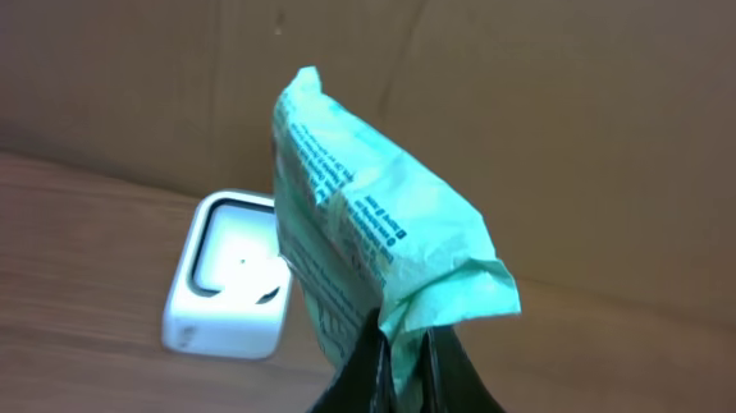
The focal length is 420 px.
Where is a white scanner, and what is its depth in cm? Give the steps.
Location: (231, 271)
Edge pixels: (217, 356), (245, 192)
Apparent size = √((245 − 217)² + (356 − 192)²) = 166 px
Physical size ≈ 14.6 cm
Distance = focal length × physical size ÷ apparent size = 420 × 14.6 ÷ 166 = 36.9 cm
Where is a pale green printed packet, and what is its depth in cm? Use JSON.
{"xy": [365, 229], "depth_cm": 9.0}
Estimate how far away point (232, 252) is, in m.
0.35
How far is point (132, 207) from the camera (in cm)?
42.6
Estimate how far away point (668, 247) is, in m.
0.51
